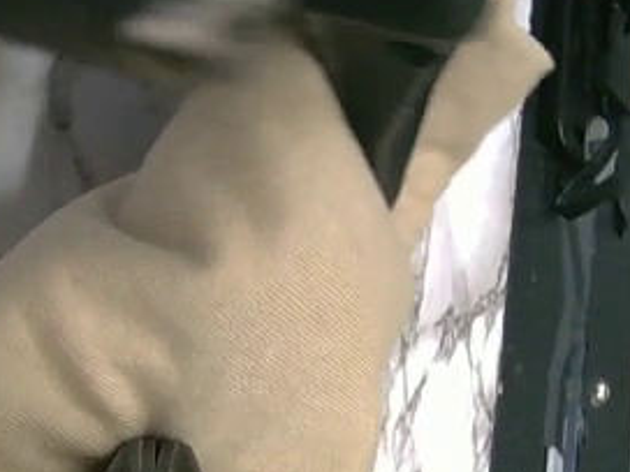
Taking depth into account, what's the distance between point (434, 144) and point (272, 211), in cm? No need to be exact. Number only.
6
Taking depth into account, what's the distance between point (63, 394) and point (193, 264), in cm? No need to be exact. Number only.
3
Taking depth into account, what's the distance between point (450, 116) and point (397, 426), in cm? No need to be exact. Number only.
11
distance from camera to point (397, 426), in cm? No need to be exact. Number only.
27
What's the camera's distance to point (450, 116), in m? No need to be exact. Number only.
0.18
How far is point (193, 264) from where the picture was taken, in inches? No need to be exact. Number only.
5
